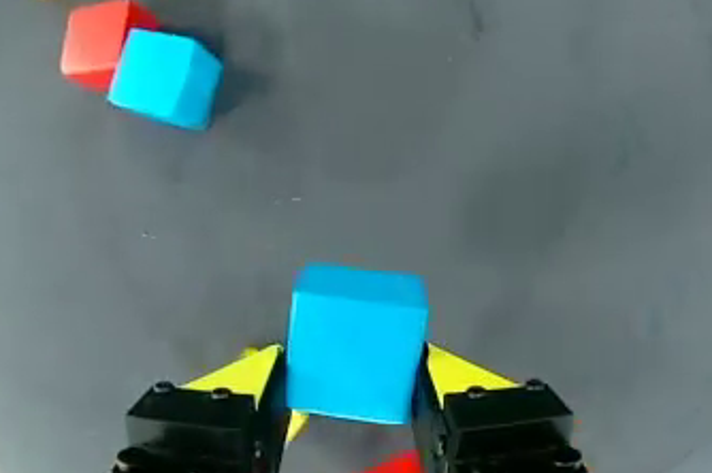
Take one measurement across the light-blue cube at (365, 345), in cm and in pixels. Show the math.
Actual span: about 2.9 cm
Endpoints: (288, 337), (421, 351)
Span in pixels = sqrt((421 - 288)^2 + (351 - 337)^2) = 134 px
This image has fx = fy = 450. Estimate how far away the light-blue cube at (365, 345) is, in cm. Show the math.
Depth = focal length * actual span / span in pixels = 450 * 2.9 / 134 = 9.7 cm
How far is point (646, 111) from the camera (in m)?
0.17
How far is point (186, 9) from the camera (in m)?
0.18
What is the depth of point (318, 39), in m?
0.17
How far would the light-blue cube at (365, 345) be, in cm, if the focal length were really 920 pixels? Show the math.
Depth = focal length * actual span / span in pixels = 920 * 2.9 / 134 = 19.9 cm
